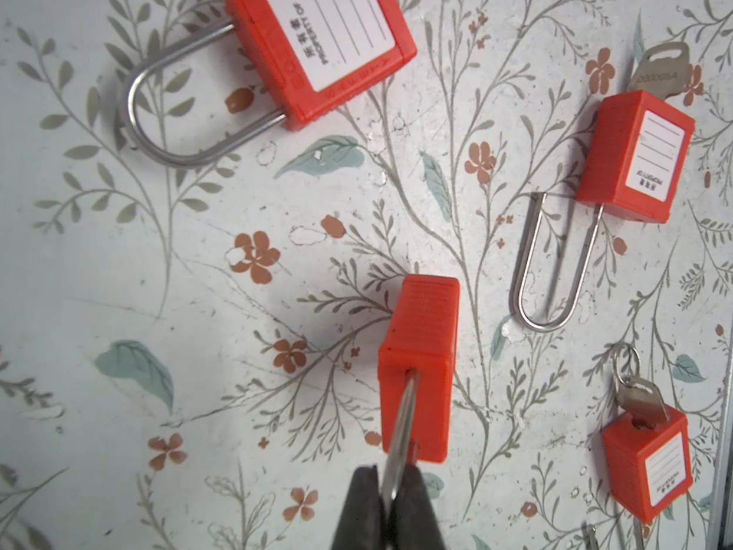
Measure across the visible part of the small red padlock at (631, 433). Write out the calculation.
Physical size ≈ 4.3 cm
Edge pixels: (602, 436), (687, 428)
Apparent size = √((687 − 602)² + (436 − 428)²) = 85 px
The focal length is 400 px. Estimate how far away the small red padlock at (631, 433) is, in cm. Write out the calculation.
Depth = focal length × physical size / apparent size = 400 × 4.3 / 85 = 20.2 cm
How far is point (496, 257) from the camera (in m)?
0.17
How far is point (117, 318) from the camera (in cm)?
12.4
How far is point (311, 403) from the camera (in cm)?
15.1
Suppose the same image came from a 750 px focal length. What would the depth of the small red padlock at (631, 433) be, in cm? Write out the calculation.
Depth = focal length × physical size / apparent size = 750 × 4.3 / 85 = 37.9 cm
